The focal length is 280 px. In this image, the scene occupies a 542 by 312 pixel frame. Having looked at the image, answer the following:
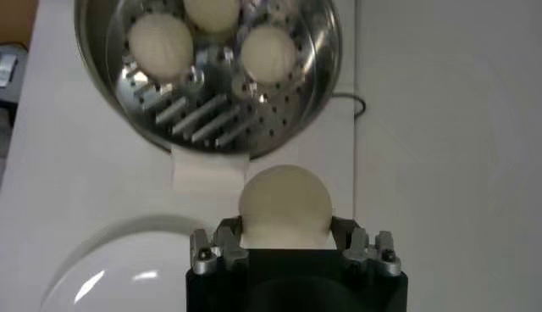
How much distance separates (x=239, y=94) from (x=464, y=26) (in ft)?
2.167

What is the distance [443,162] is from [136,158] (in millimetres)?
635

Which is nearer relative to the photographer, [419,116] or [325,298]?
[325,298]

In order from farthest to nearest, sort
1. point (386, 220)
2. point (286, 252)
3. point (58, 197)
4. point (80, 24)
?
1. point (386, 220)
2. point (58, 197)
3. point (80, 24)
4. point (286, 252)

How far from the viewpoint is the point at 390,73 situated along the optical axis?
618 millimetres

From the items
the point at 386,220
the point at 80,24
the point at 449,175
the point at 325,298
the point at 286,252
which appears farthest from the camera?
the point at 449,175

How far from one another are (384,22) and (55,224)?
2.475 feet

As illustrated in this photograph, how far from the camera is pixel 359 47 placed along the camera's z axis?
0.610 metres

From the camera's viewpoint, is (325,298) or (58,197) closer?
(325,298)

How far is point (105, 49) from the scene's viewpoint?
342 mm

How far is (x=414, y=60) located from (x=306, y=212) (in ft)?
1.898

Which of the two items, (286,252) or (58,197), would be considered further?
(58,197)

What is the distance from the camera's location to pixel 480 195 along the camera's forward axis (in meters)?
0.636

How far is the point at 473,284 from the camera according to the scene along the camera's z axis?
1.969ft

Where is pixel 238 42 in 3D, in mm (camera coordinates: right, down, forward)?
(-51, -162, 392)

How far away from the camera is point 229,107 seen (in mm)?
380

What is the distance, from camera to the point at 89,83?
0.472 meters

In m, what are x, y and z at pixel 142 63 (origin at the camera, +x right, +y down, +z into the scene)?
(-0.157, -0.112, 0.329)

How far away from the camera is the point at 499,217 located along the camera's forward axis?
2.106ft

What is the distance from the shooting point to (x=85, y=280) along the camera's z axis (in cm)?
42.3

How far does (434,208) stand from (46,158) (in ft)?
2.438

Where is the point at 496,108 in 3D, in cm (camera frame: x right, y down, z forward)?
(55.4, -12.2, 68.4)

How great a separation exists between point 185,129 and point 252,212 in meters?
0.187
